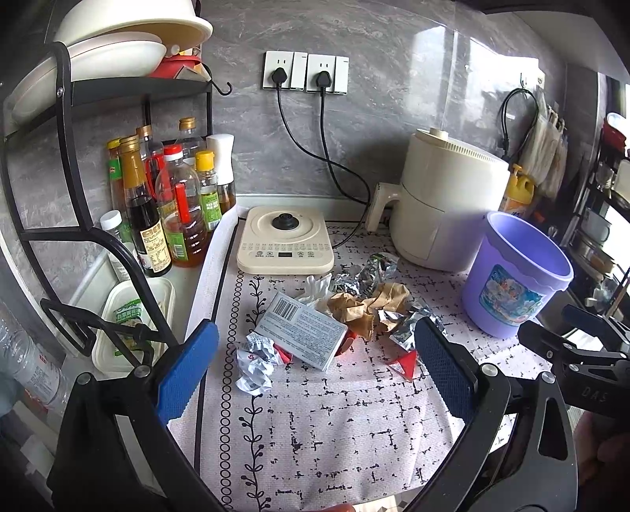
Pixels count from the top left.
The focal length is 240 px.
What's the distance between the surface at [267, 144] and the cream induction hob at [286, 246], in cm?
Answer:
24.1
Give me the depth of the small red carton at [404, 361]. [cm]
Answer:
26.0
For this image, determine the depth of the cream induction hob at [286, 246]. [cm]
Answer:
44.1
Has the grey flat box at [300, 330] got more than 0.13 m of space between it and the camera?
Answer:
Yes
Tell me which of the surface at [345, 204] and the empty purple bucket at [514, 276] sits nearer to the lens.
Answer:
empty purple bucket at [514, 276]
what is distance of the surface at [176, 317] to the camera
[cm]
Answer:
31.8
